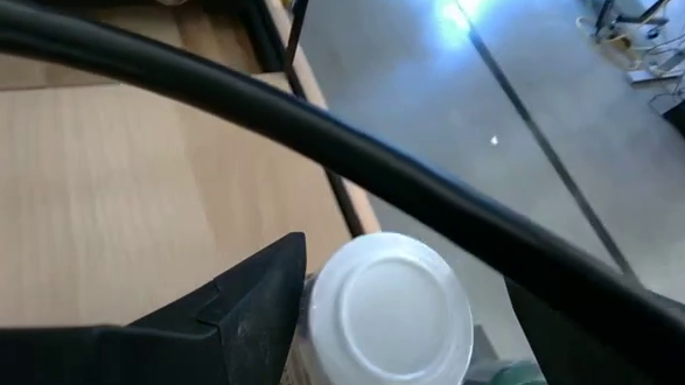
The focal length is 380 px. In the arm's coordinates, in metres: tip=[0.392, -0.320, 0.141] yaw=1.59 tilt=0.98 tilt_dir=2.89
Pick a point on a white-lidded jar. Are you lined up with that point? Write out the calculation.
White-lidded jar: pixel (393, 310)
Spot straight below the gripper: (310, 325)
Offset right in the picture ≈ -0.010 m (measured in the arm's xy plane; from this camera angle, the point appears right of the landing spot)
Offset up in the picture ≈ -0.022 m (measured in the arm's xy plane; from this camera angle, the point appears above the landing spot)
Picture right, in the arm's axes = (cos(yaw), sin(yaw)) = (cos(1.59), sin(1.59)) = (-0.019, 1.000)
Picture up, in the arm's axes = (-sin(yaw), cos(yaw)) = (-1.000, -0.019)
Move = offset right × picture right + offset up × picture up = -0.010 × (-0.019, 1.000) + (-0.022) × (-1.000, -0.019) = (0.022, -0.010) m
New position = tip + move = (0.392, -0.320) + (0.022, -0.010) = (0.414, -0.330) m
Length of the move = √(0.022² + (-0.010)²) = 0.024 m
Lined up (within 0.02 m)? 0.024 ≥ 0.02, so no
